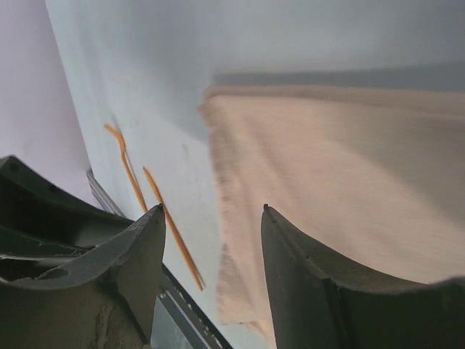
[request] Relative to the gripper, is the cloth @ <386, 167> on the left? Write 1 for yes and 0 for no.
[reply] 0
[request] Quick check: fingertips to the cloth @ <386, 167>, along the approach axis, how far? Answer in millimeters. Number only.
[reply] 15
